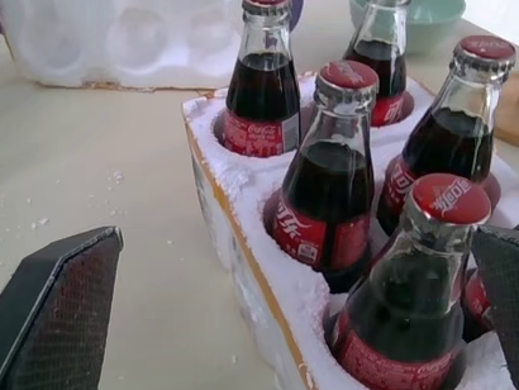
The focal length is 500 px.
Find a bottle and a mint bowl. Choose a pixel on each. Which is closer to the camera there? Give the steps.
Bottle: at (451, 141), depth ≈ 25.1 cm
Mint bowl: at (437, 5), depth ≈ 63.0 cm
Compare the depths: 25.1 < 63.0
Answer: bottle
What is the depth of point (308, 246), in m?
0.254
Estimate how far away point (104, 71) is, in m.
0.516
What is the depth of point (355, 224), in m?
0.247
